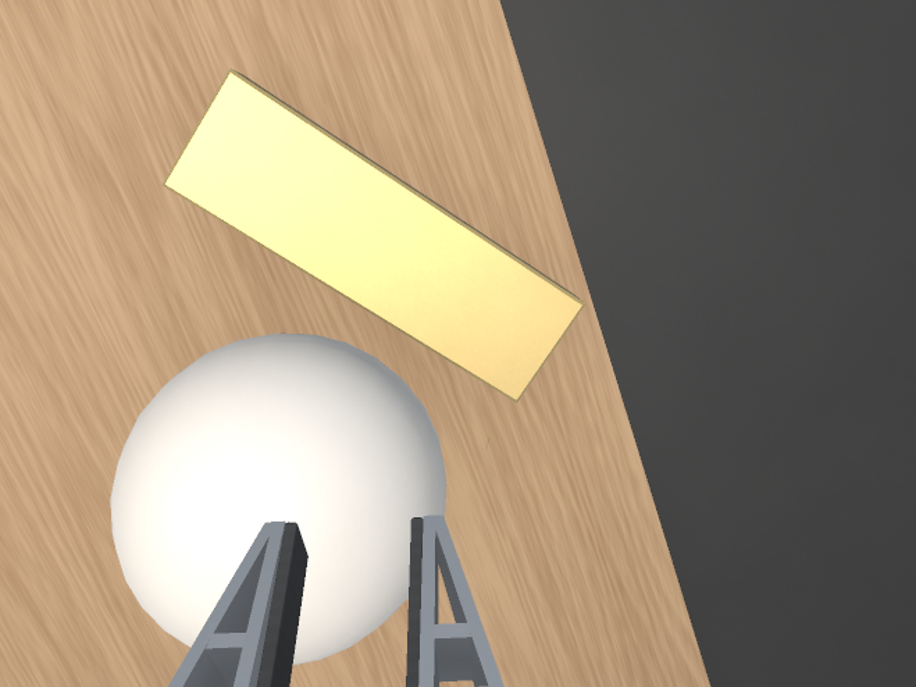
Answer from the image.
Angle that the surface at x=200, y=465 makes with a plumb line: 54 degrees
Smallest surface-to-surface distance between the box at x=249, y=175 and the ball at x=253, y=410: 1.0 centimeters
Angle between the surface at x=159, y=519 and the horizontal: 37 degrees
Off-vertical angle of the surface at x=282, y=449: 53 degrees
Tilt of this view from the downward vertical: 15 degrees
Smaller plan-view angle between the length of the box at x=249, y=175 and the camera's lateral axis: 33 degrees
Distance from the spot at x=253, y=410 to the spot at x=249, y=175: 6.0 centimeters
